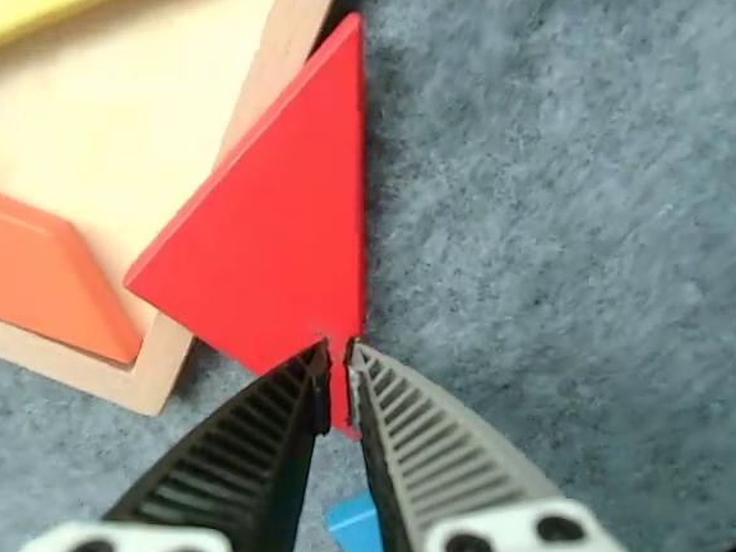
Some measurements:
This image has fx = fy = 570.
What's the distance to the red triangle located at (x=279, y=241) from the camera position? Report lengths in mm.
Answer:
Approx. 115mm.
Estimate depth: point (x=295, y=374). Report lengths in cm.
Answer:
Approx. 11.6cm.
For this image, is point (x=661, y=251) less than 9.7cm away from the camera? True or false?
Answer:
False.
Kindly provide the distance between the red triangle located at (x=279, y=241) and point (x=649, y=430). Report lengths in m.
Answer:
Approx. 0.103m.
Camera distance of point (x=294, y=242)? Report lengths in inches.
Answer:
Approx. 4.5in.
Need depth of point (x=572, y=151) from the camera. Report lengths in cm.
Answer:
Approx. 12.1cm.
